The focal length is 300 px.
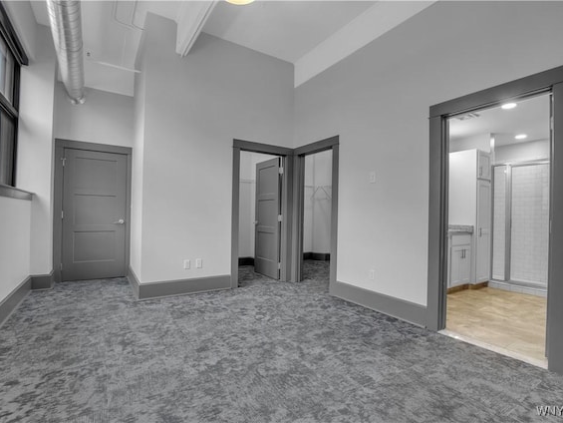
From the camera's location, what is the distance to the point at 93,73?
4.89 metres

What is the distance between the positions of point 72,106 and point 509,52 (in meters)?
5.79

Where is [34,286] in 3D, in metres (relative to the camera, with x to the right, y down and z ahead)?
(-3.44, 1.05, 4.19)

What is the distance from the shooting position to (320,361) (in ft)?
7.49

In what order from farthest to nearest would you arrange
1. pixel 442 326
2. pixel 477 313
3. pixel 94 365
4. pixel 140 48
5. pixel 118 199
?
pixel 118 199, pixel 140 48, pixel 477 313, pixel 442 326, pixel 94 365

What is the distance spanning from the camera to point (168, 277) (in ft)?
13.1

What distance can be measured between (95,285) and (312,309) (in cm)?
336

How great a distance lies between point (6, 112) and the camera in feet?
12.0

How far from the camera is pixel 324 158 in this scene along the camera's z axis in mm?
7759

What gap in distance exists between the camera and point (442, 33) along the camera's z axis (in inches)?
118

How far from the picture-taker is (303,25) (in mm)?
4149

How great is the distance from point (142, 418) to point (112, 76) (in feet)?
17.0

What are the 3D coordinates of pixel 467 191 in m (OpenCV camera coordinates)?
(3.09, -0.34, 5.10)

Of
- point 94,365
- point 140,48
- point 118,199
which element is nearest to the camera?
point 94,365

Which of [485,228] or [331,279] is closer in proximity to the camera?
[331,279]

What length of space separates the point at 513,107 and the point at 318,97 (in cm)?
267

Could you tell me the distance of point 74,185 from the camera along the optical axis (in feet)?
16.3

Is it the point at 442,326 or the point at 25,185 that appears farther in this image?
the point at 25,185

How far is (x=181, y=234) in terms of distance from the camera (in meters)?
4.11

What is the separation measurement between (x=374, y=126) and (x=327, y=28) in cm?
164

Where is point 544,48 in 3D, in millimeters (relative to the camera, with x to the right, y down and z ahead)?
(2008, -1244, 2354)

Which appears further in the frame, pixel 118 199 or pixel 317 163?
pixel 317 163

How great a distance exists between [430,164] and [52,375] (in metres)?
3.57
